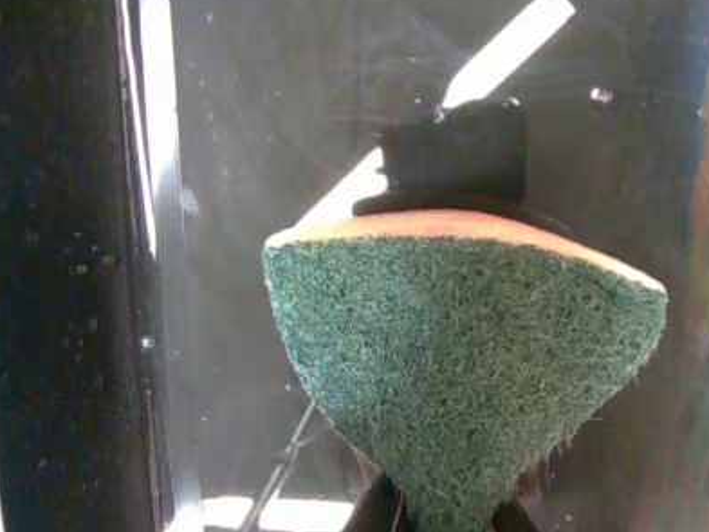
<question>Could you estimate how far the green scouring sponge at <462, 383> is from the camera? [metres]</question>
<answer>around 0.077 m</answer>
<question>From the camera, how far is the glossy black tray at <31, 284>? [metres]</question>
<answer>around 0.112 m</answer>
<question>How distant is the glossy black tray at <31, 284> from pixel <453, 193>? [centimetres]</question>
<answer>around 8.0 cm</answer>
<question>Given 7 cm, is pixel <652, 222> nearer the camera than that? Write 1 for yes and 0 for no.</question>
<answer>0</answer>
